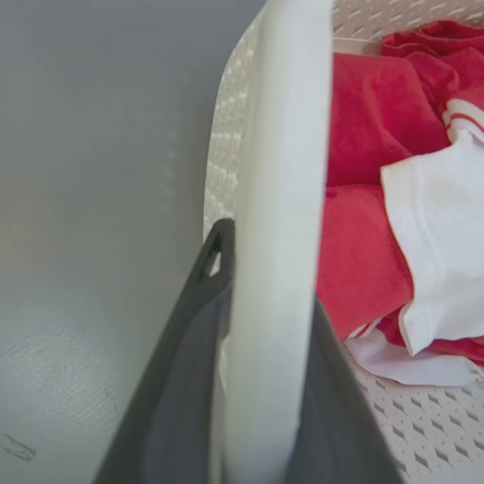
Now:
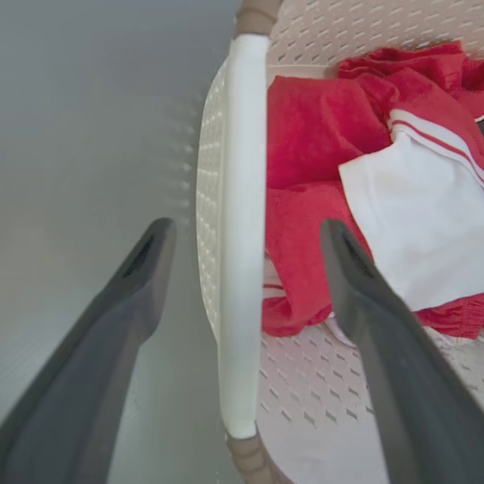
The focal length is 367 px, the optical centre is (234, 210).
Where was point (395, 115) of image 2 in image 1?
[454, 107]
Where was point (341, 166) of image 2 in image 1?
[384, 168]
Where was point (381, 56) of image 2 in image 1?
[437, 31]
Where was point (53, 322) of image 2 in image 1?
[27, 332]
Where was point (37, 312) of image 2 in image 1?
[7, 319]
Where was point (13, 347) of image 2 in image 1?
out of view
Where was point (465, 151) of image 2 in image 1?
out of view
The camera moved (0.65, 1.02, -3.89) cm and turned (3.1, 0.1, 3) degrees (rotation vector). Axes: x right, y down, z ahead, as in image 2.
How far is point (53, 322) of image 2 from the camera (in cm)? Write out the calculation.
Same point in image 1: (27, 332)
Lens distortion: small
Corrected for the turn = (27, 332) rotated by (-3.1, -0.1, -3) degrees = (29, 366)
Shift in y = 366 - 322 = 44 px
Pixels from centre = 366 - 210 = 156 px
Depth = (focal length * move down - pixels from centre * move ahead) / shift = (367 * 1.02 - 156 * (-3.89)) / 44 = (374.34 - (-606.84)) / 44 = 981.18 / 44 = 22.3 cm
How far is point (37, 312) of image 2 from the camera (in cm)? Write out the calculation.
Same point in image 1: (7, 319)
Lens distortion: small
Corrected for the turn = (7, 319) rotated by (-3.1, -0.1, -3) degrees = (9, 353)
Shift in y = 353 - 312 = 41 px
Pixels from centre = 353 - 210 = 143 px
Depth = (focal length * move down - pixels from centre * move ahead) / shift = (367 * 1.02 - 143 * (-3.89)) / 41 = (374.34 - (-556.27)) / 41 = 930.61 / 41 = 22.7 cm
